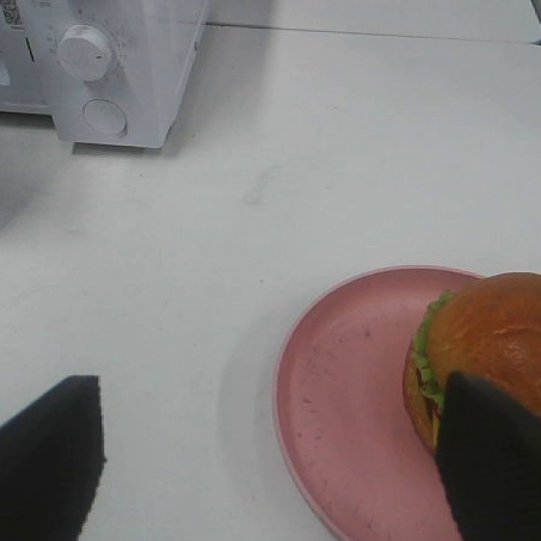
Can you see if the round pink plate at x=340, y=406 is left of the fingertips? True or false?
false

Looking at this frame, should the TCP go left to align with the glossy brown-bunned burger at x=526, y=345? True or false?
false

How much farther forward along the tool axis is the round pink plate at x=340, y=406 than the fingertips in metres? Number only.
0.221

